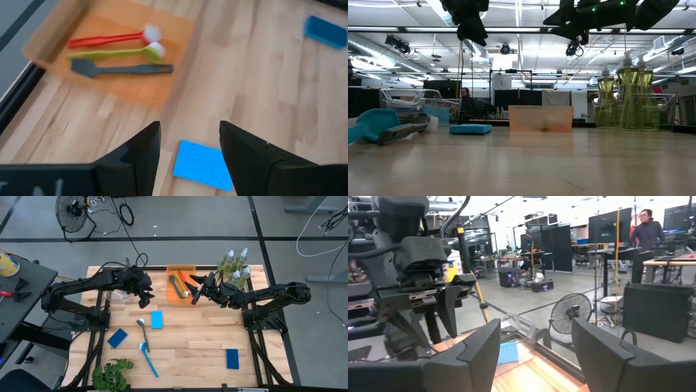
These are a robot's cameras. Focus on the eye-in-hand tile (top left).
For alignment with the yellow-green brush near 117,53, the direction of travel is left.
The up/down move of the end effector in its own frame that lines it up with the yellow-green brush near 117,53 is two centimetres up.
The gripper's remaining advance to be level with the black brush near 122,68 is twenty-six centimetres.
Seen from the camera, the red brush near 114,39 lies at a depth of thirty-seven centimetres.
